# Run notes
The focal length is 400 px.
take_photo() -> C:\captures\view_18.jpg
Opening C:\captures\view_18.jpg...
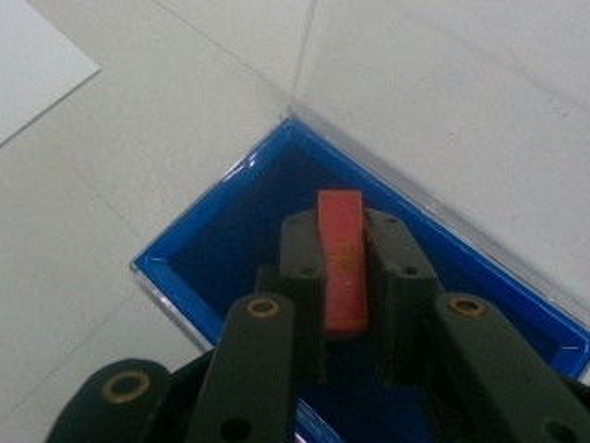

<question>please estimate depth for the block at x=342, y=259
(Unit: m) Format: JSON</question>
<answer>{"value_m": 0.094}</answer>
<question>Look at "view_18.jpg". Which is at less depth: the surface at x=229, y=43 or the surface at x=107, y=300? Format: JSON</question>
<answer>{"value": "surface at x=107, y=300"}</answer>
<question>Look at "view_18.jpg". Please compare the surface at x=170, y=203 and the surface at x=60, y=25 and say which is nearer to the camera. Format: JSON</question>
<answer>{"value": "surface at x=170, y=203"}</answer>
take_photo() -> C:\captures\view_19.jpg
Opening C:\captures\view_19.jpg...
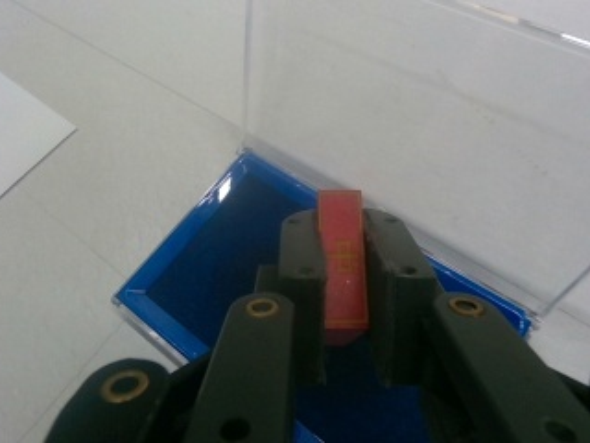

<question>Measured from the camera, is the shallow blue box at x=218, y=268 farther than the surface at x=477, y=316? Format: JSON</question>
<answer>{"value": true}</answer>
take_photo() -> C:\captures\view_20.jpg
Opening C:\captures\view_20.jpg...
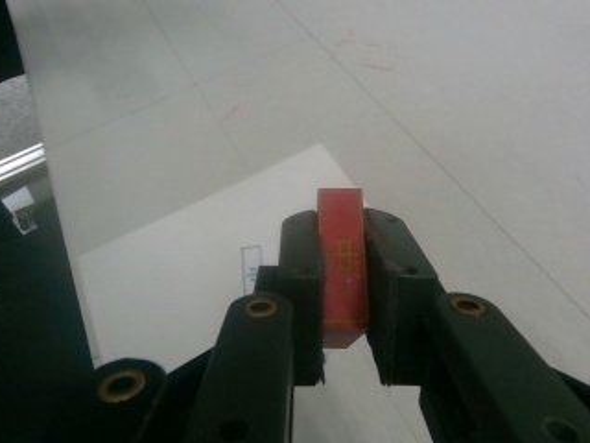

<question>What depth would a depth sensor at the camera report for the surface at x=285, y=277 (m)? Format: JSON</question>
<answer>{"value_m": 0.078}</answer>
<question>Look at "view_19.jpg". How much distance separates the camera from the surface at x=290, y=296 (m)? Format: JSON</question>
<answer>{"value_m": 0.078}</answer>
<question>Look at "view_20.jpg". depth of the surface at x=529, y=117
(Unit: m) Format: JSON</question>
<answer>{"value_m": 0.230}</answer>
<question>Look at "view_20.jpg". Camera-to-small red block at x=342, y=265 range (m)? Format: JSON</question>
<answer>{"value_m": 0.092}</answer>
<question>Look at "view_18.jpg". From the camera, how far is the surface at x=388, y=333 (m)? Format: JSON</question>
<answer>{"value_m": 0.077}</answer>
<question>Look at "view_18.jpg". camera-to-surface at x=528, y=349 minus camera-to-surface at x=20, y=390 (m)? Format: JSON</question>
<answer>{"value_m": -0.088}</answer>
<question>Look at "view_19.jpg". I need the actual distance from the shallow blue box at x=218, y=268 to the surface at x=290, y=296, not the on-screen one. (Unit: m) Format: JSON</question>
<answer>{"value_m": 0.087}</answer>
